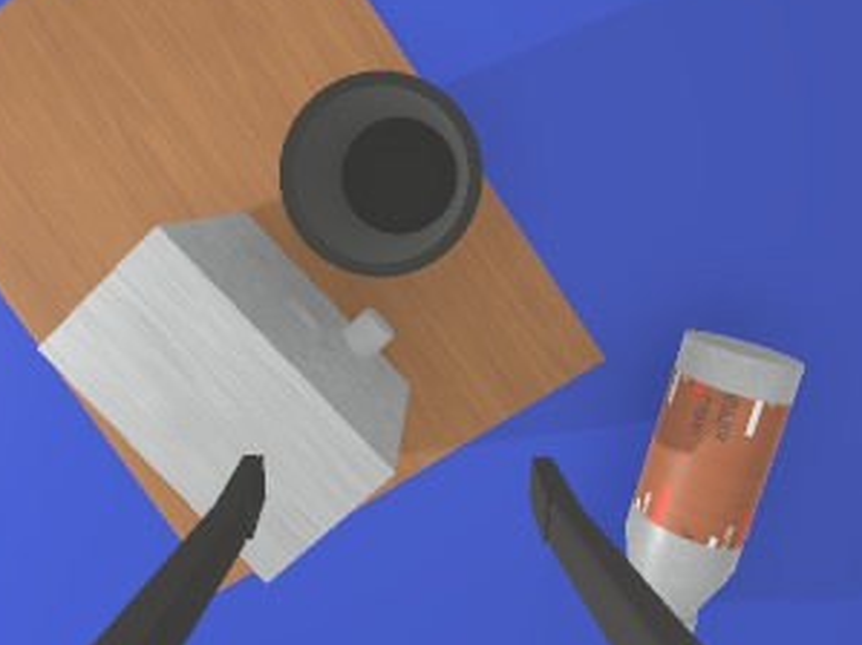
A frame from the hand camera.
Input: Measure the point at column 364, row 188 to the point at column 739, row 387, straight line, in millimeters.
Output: 167 mm.
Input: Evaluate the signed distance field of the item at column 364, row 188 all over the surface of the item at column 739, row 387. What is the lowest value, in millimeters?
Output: 103 mm.
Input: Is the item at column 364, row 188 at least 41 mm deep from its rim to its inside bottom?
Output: Yes.
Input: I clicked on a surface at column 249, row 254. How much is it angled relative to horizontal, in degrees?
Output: 90°.
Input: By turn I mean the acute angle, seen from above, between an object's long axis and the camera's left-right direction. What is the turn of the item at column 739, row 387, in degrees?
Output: 77°.
